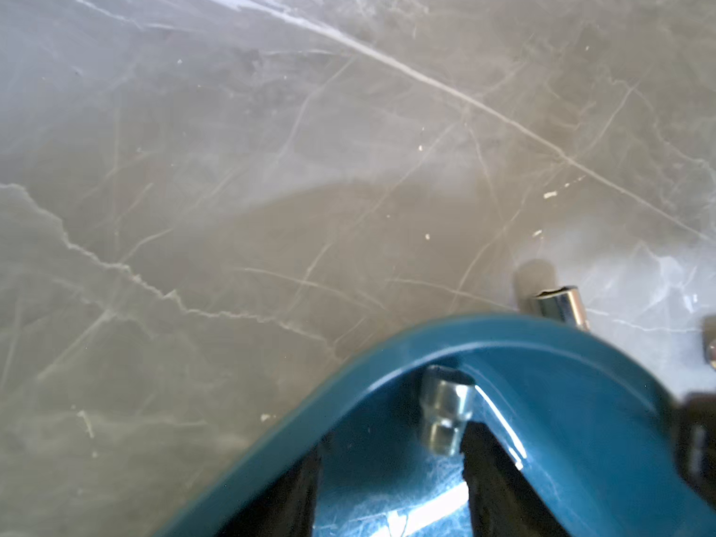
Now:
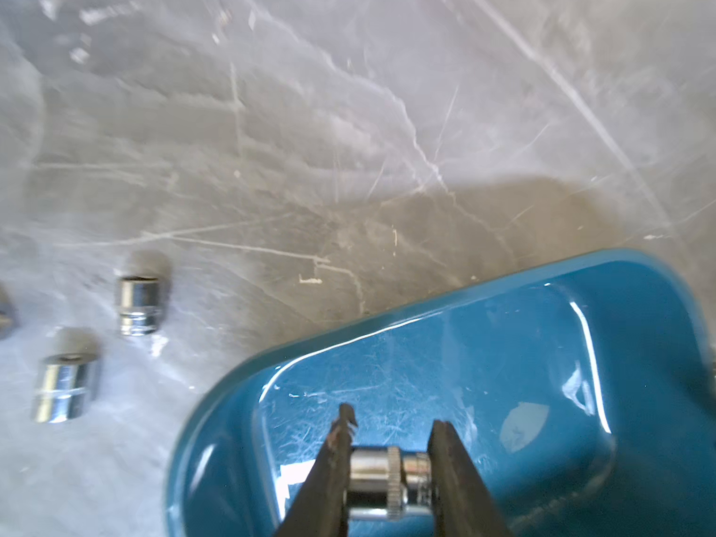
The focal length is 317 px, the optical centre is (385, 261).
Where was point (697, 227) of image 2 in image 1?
[620, 140]
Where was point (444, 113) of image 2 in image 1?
[108, 167]
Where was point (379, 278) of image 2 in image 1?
[79, 513]
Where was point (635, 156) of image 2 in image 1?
[476, 81]
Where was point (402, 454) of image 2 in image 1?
moved
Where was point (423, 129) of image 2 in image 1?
[77, 210]
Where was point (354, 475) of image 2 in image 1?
moved
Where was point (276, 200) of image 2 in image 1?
out of view
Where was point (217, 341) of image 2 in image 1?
out of view
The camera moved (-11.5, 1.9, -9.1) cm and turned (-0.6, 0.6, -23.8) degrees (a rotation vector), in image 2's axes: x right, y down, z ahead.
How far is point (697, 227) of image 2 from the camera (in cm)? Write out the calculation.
Same point in image 1: (620, 140)
Lens distortion: small, but non-square pixels can throw off triangulation
Depth by eye ≈ 23.5 cm
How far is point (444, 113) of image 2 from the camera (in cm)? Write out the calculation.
Same point in image 1: (108, 167)
Lens distortion: small, but non-square pixels can throw off triangulation
Depth by eye ≈ 20.0 cm
